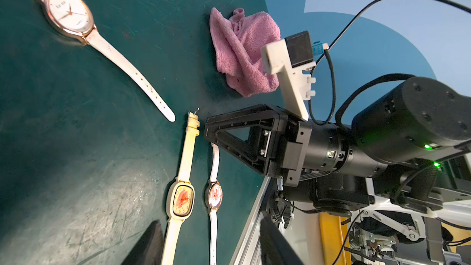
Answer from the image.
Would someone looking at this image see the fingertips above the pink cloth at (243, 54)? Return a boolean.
False.

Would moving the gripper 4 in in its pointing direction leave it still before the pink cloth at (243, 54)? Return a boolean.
true

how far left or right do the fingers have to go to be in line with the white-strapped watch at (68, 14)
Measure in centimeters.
With respect to the gripper tips, the lateral displacement of the white-strapped watch at (68, 14) is 10.0 cm to the left.

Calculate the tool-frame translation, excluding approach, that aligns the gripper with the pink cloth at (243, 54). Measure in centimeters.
The alignment correction needed for the pink cloth at (243, 54) in the gripper's frame is 4.5 cm to the right and 3.2 cm up.

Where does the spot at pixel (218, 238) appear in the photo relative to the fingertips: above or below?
In the photo, the spot at pixel (218, 238) is below the fingertips.

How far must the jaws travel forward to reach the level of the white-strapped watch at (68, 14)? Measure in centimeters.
Ignoring sideways offset, the white-strapped watch at (68, 14) is ahead of the fingertips along the approach axis by 8.7 cm.

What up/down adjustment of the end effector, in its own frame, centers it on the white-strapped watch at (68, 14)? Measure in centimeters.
The up/down offset of the white-strapped watch at (68, 14) from the tool axis, in gripper coordinates, is 8.4 cm up.

